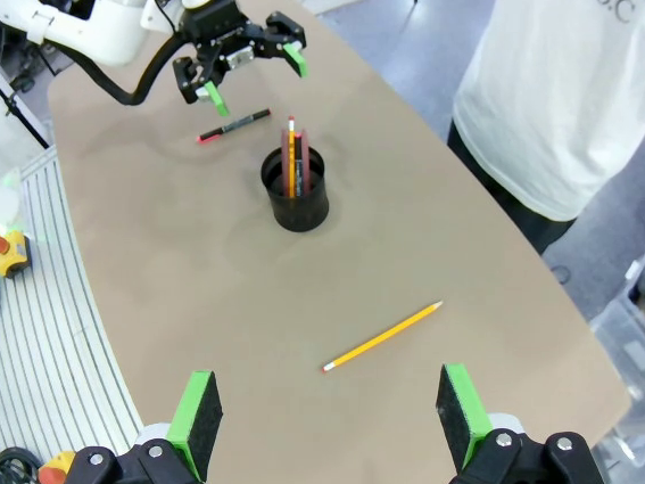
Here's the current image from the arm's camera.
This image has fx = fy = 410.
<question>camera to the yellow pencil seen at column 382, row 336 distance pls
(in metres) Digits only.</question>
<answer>0.52</answer>
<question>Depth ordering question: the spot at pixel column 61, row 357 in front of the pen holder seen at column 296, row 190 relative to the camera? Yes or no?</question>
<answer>No.</answer>
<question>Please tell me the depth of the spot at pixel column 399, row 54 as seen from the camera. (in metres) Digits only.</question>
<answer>2.03</answer>
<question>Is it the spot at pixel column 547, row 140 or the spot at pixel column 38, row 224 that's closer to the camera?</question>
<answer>spot at pixel column 547, row 140</answer>
